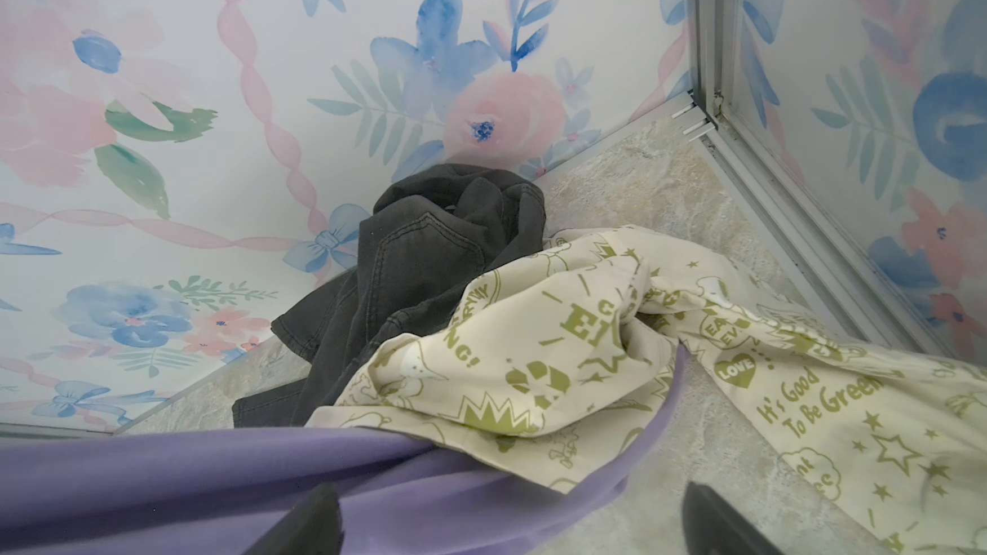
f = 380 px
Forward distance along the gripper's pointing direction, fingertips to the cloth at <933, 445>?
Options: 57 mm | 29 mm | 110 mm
110 mm
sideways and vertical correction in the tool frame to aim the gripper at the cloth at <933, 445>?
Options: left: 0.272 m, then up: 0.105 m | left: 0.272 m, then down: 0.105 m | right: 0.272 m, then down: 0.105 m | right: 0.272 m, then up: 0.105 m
right: 0.272 m, then down: 0.105 m
